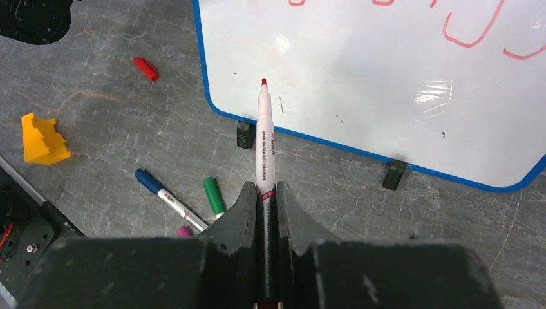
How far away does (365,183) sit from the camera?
27.9cm

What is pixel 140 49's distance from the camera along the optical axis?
1.228 ft

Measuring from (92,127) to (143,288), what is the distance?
0.415 meters

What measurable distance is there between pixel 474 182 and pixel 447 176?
0.069ft

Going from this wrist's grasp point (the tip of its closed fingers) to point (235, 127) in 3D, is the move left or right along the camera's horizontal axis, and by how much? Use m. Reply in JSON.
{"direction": "left", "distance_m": 0.041}

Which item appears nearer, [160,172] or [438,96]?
[438,96]

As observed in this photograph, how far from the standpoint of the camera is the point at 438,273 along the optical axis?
0.031 metres

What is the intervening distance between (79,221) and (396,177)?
0.380 m

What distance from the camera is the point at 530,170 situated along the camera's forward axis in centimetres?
21.0

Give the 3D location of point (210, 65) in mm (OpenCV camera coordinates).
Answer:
(-59, -88, 271)

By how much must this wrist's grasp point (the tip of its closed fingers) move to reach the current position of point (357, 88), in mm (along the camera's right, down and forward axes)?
(71, -72, 76)

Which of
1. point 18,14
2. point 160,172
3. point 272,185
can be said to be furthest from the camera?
point 160,172

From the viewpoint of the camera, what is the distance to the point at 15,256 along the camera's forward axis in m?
0.355

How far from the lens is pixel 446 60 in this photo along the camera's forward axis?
18.7 cm

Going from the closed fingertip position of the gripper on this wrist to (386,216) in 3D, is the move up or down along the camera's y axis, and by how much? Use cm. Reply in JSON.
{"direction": "down", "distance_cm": 4.2}

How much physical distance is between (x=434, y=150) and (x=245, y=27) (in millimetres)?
189

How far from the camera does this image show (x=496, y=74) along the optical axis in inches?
7.10

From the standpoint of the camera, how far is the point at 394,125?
0.232 metres

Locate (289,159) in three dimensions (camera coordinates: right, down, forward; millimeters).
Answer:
(19, 5, 302)

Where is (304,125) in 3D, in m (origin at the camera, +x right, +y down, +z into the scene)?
(0.031, -0.029, 0.270)

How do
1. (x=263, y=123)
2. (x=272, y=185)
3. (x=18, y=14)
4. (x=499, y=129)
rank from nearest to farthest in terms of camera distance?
(x=272, y=185), (x=263, y=123), (x=499, y=129), (x=18, y=14)

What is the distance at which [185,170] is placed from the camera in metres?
0.330

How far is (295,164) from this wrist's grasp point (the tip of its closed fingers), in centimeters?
15.2

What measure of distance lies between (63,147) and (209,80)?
245 mm

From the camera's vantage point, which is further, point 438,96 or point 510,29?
point 438,96

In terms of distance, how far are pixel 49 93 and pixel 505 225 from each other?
1.890 ft

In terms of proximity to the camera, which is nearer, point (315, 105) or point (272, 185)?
point (272, 185)
